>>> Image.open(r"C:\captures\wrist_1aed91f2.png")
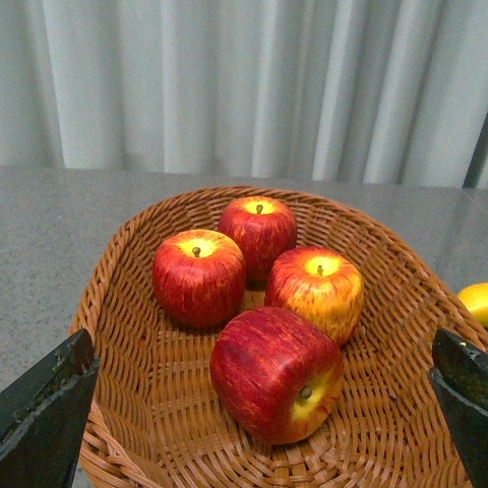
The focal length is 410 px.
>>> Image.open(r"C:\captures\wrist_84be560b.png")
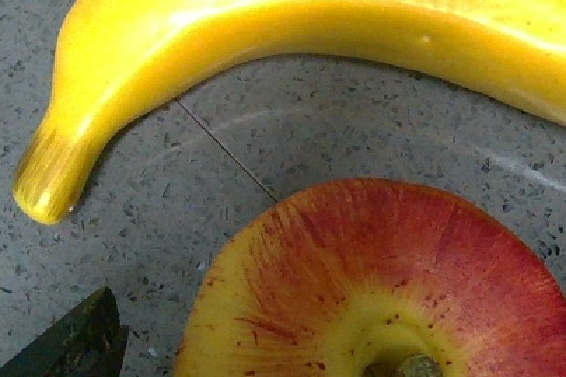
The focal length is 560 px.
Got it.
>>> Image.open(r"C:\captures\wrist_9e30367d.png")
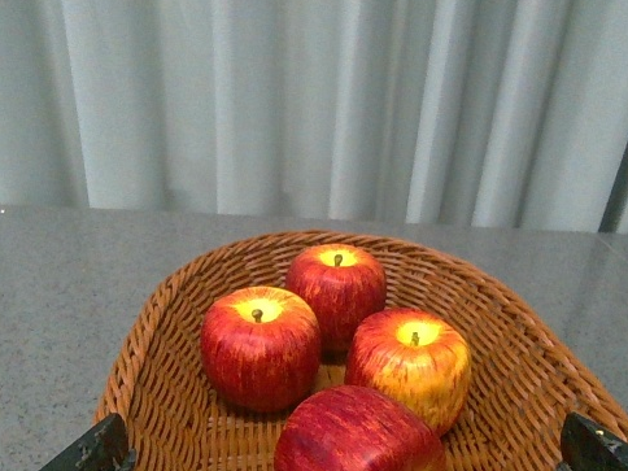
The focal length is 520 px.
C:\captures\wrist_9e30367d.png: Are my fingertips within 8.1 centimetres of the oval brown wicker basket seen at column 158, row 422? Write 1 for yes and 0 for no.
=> 0
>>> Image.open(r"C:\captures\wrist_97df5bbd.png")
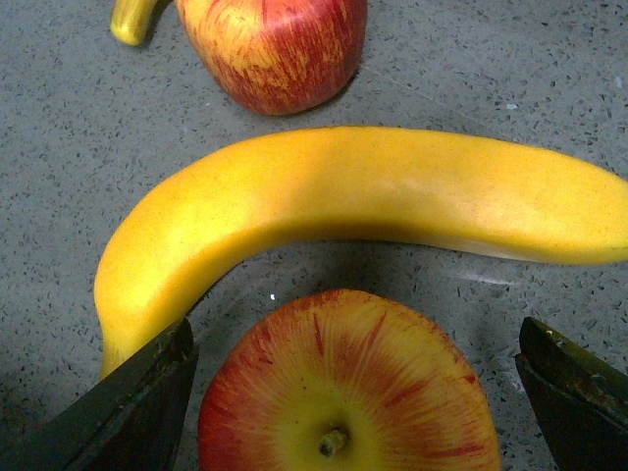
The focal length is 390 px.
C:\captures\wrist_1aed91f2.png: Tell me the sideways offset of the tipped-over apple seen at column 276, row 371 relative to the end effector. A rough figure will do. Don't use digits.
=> Right: two centimetres
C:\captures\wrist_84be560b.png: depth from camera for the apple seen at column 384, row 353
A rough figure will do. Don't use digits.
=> Nine centimetres
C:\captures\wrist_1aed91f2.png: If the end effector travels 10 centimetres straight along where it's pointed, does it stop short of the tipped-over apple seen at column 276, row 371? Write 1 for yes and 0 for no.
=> 0
